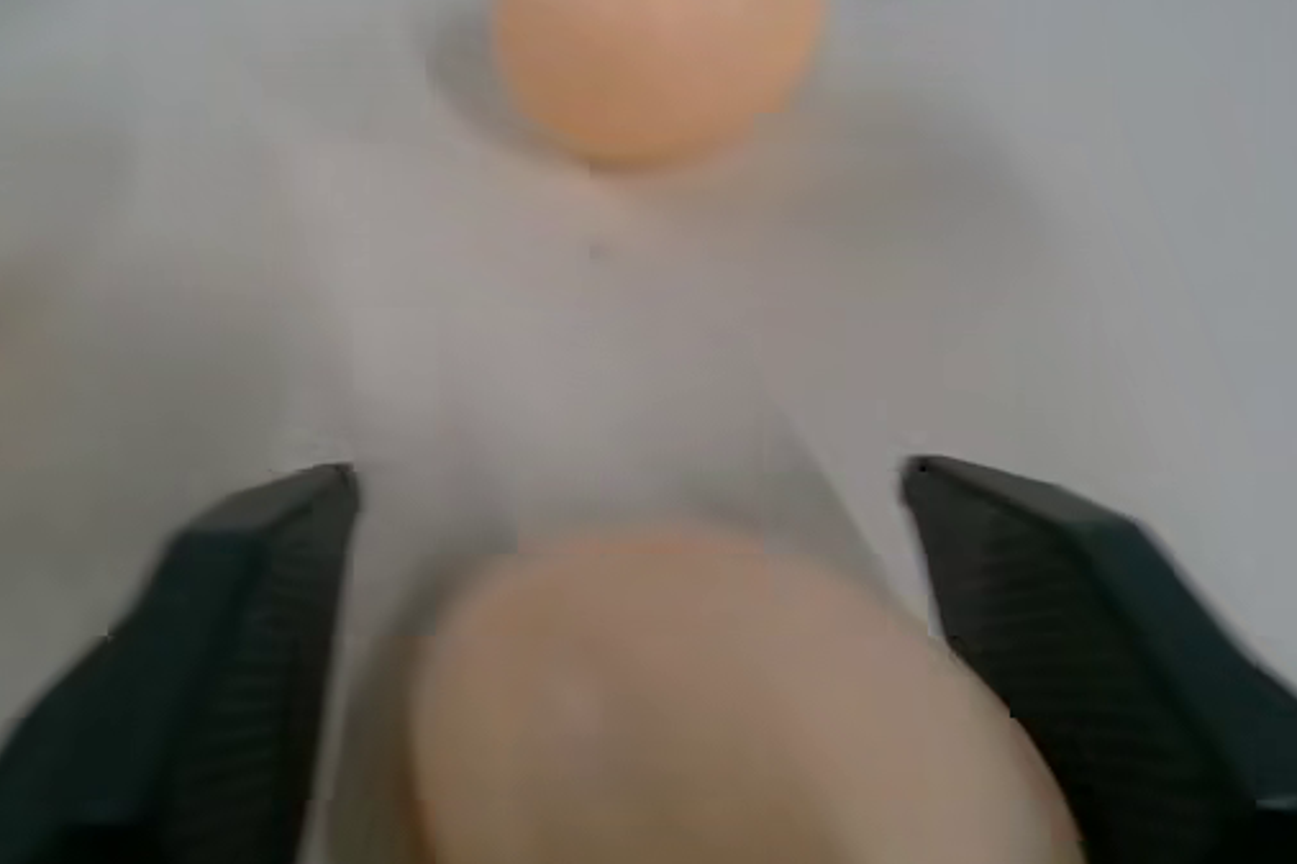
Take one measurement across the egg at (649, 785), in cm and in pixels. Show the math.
Physical size ≈ 4.6 cm
Edge pixels: (413, 785), (1054, 785)
Size in pixels = 1054 - 413 = 641 px
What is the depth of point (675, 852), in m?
0.064
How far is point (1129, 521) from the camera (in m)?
0.076
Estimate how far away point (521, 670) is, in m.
0.074
